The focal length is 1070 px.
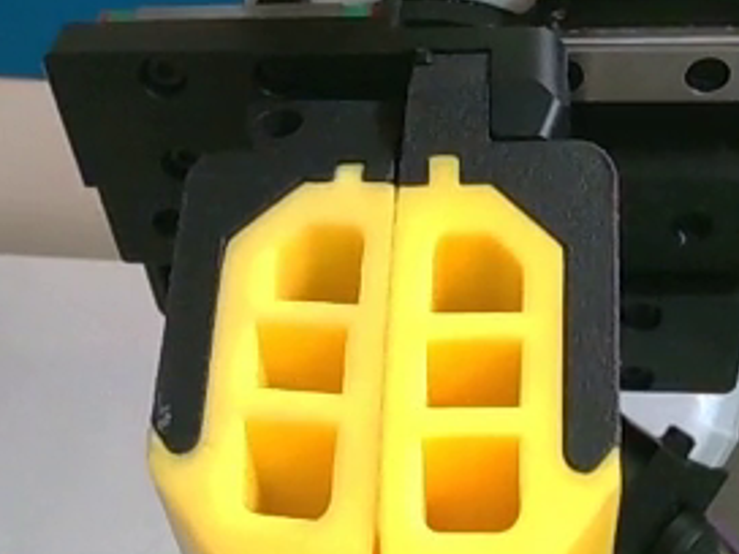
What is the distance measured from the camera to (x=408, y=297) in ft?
0.39

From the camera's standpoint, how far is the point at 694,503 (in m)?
0.46

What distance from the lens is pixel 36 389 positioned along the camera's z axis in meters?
0.67

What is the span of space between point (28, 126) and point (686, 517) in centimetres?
51.4

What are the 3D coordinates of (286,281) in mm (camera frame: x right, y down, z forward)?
(-10, 0, 127)

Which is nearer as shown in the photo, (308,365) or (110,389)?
(308,365)

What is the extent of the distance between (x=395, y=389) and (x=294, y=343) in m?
0.01

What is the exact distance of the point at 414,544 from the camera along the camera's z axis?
0.11m

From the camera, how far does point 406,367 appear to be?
0.12 metres

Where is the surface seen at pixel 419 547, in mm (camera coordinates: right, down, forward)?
(5, 27, 108)

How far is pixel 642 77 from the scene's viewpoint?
0.15 meters

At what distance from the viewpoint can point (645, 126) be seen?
0.15 meters

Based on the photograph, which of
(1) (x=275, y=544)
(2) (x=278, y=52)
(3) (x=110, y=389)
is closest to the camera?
(1) (x=275, y=544)

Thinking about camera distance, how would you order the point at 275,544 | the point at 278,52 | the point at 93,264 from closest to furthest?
the point at 275,544 < the point at 278,52 < the point at 93,264

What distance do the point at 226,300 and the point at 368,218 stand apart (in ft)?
0.06

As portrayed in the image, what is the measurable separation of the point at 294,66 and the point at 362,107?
1.2 cm

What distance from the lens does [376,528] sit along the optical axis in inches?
4.35

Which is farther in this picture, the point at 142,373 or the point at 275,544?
the point at 142,373

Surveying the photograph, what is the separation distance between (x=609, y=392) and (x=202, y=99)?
0.227ft

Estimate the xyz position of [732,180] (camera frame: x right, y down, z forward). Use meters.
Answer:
(0.052, -0.014, 0.150)

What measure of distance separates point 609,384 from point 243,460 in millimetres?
40

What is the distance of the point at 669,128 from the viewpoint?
0.501ft
